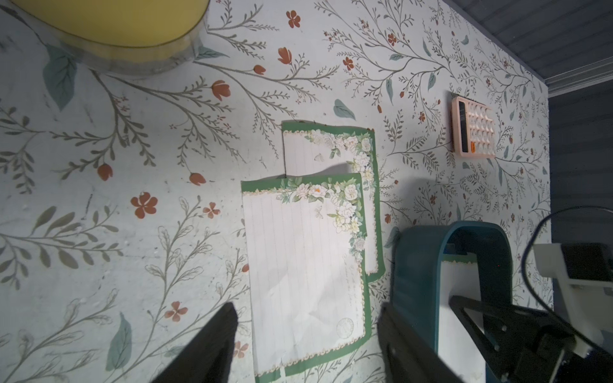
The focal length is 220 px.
**Question:** A sideways reach starts at the loose sheets and ends at the calculator. Which image direction is that, right or left?
**Answer:** right

**Question:** Switching sharp focus from the cup to the loose sheets, should the focus distance move farther or nearer?
**Answer:** farther

**Question:** If the arm was aimed at the cup but stopped at the loose sheets, on which side of its target did it miss, right or left?
**Answer:** right

**Question:** Would it be incorrect to say the cup sits farther from the lens than the calculator?
**Answer:** yes

**Question:** Camera's view: is leftward or rightward the way to push the cup so it ends up touching the calculator?
**Answer:** rightward

